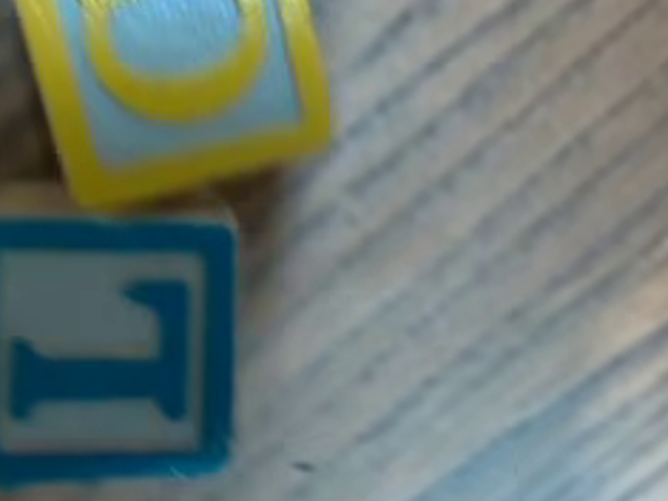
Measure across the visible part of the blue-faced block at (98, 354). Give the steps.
Real size ≈ 3.0 cm
Edge pixels: (98, 214), (98, 476)
Apparent size = 476 - 214 = 262 px
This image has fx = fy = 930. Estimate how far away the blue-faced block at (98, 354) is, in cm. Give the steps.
Distance from the camera = focal length * real size / apparent size = 930 * 3.0 / 262 = 10.6 cm
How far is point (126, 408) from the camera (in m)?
0.103
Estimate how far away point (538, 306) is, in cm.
14.5
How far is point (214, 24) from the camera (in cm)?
9.8
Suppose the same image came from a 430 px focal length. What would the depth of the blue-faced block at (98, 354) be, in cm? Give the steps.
Distance from the camera = focal length * real size / apparent size = 430 * 3.0 / 262 = 4.9 cm
